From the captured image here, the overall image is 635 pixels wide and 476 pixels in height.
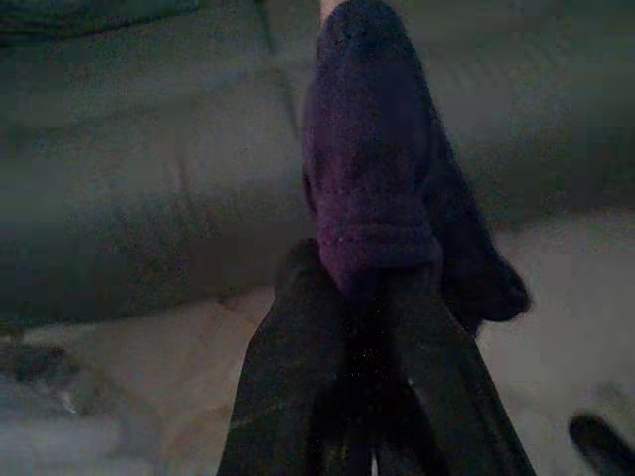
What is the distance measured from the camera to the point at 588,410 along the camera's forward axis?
0.628 metres

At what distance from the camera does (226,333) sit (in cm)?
80.5

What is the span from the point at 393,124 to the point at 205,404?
0.769 metres

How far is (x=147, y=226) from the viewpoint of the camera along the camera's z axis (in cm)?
48.3

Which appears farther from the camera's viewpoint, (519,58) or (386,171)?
(519,58)

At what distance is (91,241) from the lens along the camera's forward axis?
485 millimetres

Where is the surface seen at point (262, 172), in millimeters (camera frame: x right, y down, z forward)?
(-72, -76, 469)

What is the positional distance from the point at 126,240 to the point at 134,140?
125mm

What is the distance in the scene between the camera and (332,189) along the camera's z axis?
0.072 metres

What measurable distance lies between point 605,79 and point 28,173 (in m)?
0.710

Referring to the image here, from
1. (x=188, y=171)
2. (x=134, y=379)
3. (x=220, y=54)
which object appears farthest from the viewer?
(x=134, y=379)

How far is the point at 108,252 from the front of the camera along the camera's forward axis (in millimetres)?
499

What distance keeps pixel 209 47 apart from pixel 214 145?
24.2 cm

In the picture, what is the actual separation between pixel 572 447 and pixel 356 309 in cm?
71.9

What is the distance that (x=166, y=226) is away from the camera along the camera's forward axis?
48.7cm

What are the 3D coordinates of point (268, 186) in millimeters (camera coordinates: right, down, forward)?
(-65, -59, 475)

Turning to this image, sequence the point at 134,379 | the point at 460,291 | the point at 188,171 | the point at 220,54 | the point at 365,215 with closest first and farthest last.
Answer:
the point at 365,215
the point at 460,291
the point at 188,171
the point at 220,54
the point at 134,379

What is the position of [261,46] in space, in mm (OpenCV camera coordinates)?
(-95, -291, 608)

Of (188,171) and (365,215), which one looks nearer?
(365,215)

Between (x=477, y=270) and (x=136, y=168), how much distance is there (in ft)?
1.515

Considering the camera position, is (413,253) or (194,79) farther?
(194,79)

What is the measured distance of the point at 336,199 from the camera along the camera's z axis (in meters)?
0.071

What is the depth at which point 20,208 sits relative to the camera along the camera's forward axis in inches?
18.31
